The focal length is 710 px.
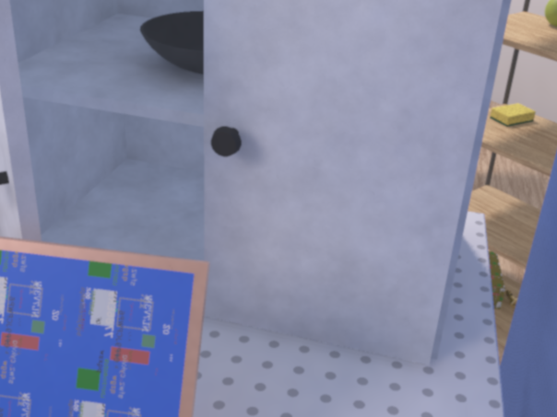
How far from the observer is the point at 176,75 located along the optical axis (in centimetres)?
75.9

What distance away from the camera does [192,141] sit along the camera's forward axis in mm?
1022

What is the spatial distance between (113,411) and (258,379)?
0.652 feet

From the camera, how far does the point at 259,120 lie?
0.640 meters

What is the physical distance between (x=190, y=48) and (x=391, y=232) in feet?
1.110

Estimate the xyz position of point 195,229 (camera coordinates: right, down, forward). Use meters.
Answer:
(-0.105, 0.027, 0.903)

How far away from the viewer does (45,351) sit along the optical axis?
0.526 m

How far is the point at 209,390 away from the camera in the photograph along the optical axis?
2.222ft

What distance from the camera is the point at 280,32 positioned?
23.45 inches

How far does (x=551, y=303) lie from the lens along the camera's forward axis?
85.9 cm

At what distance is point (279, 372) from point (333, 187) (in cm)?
19.5

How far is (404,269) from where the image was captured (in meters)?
0.672

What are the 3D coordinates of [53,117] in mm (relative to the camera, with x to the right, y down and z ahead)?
(-268, -109, 853)

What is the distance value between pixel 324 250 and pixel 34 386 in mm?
288

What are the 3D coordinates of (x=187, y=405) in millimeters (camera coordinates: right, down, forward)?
(-65, 142, 517)

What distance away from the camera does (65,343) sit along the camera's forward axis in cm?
52.5

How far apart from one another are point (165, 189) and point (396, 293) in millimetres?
422
